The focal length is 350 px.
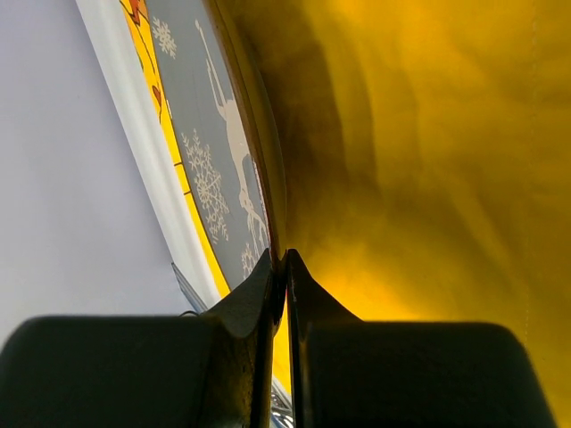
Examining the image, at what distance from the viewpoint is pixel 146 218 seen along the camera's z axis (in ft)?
2.52

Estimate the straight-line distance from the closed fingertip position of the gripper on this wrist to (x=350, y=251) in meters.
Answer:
0.03

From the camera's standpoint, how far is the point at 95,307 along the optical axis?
0.76 meters

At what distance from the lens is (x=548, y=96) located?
67mm

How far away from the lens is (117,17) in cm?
36.6

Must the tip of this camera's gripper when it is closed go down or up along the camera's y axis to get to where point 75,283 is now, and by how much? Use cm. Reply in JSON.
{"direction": "down", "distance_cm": 12.9}

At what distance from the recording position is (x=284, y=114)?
0.503ft

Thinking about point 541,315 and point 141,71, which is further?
point 141,71

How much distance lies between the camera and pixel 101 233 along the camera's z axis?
72.6 centimetres

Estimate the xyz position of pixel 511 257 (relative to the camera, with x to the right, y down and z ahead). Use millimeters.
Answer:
(57, 11, 88)

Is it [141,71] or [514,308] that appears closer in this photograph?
[514,308]

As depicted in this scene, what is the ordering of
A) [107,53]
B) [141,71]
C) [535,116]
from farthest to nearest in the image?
[107,53] → [141,71] → [535,116]

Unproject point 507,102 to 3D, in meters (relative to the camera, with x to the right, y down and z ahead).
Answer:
(0.047, -0.024, 0.074)

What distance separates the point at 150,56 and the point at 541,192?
318mm

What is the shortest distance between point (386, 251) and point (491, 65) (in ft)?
0.24

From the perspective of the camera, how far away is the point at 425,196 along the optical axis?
0.338 ft

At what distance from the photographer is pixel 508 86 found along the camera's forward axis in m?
0.07

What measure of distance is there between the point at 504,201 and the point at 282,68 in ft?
0.32

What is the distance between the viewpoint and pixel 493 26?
71 millimetres

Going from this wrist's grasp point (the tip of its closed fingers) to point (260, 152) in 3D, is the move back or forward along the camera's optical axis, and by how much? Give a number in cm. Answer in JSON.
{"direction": "back", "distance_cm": 3.2}

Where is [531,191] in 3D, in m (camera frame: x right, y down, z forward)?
(0.055, -0.005, 0.077)

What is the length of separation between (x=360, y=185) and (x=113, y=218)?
2.364 ft

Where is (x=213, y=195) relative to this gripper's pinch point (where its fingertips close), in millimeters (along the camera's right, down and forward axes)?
(-50, -31, 104)

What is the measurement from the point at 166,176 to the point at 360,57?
408mm

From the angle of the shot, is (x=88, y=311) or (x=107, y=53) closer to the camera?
(x=107, y=53)

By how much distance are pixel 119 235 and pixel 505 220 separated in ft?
2.56

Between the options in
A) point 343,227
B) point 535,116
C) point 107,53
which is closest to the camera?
point 535,116
